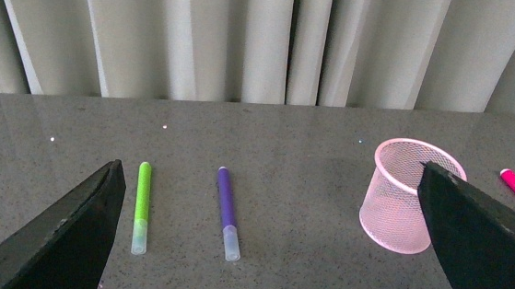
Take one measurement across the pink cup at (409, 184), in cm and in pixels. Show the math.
Real size ≈ 12.6 cm
Opposite edges: (377, 243), (431, 146)
Size in the image = sqrt((431 - 377)^2 + (243 - 146)^2) = 111 px
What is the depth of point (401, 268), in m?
0.390
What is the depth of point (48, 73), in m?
0.632
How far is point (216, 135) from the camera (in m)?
0.576
